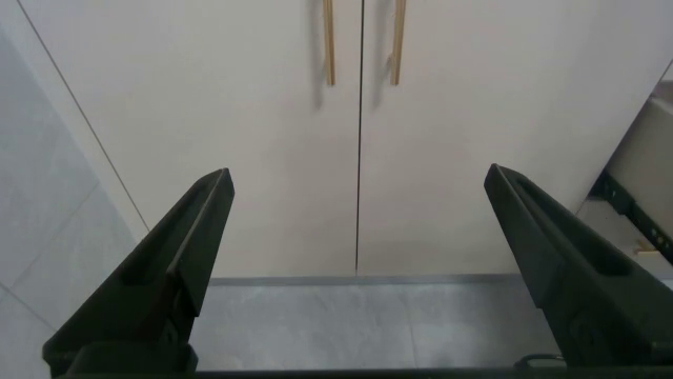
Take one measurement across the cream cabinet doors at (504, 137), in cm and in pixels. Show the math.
Real size ≈ 38.9 cm
Edges: (362, 137), (621, 137)
Apparent size = 621 − 362 = 259 px
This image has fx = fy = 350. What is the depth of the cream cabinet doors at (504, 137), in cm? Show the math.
Depth = focal length × real size ÷ apparent size = 350 × 38.9 ÷ 259 = 52.6 cm
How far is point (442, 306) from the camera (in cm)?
82.0
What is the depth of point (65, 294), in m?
0.51
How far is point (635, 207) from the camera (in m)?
0.51
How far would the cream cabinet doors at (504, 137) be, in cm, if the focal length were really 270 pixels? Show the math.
Depth = focal length × real size ÷ apparent size = 270 × 38.9 ÷ 259 = 40.6 cm
